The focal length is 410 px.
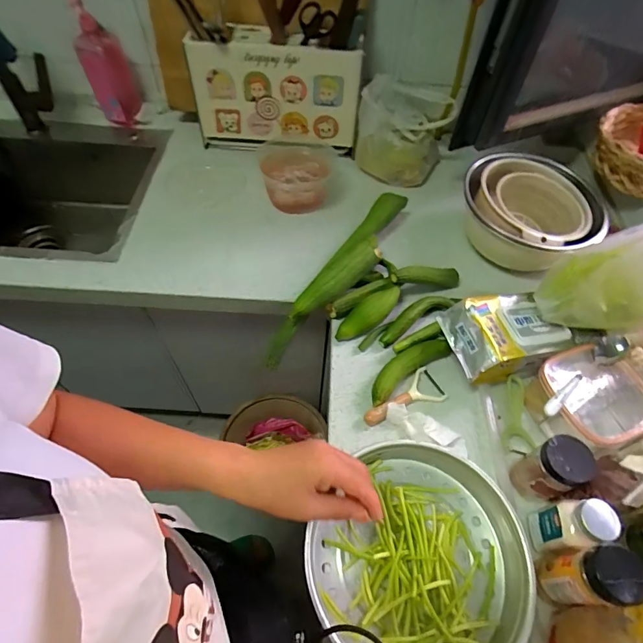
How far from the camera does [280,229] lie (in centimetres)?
89.2

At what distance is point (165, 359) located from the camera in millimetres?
1003

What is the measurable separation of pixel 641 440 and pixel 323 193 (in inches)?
26.61

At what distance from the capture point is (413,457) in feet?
1.914

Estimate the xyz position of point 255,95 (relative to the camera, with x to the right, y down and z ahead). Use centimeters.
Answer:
(-13.9, -47.3, 85.8)

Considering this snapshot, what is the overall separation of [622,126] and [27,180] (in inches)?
56.36

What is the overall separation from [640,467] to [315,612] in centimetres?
41.7

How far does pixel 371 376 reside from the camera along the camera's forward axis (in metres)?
0.670

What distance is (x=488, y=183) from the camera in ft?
2.621

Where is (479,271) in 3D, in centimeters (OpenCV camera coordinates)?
(33.5, -10.5, 87.1)

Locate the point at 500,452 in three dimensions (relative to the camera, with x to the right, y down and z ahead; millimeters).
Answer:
(268, 197, 615)

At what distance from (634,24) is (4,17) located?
1.424 metres

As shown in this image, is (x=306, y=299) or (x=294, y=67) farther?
(x=294, y=67)

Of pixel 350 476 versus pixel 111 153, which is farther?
pixel 111 153

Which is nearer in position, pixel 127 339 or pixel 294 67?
pixel 294 67

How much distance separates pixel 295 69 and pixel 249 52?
9.1cm

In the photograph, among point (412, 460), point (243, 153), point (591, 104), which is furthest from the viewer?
point (243, 153)

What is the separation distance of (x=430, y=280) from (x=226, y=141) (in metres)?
0.583

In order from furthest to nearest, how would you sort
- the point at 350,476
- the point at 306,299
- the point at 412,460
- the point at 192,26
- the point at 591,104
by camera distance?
1. the point at 591,104
2. the point at 192,26
3. the point at 306,299
4. the point at 412,460
5. the point at 350,476

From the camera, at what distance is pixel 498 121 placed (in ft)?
2.467

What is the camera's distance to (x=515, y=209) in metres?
0.799

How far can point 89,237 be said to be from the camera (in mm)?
1056

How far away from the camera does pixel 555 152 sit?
1019 mm
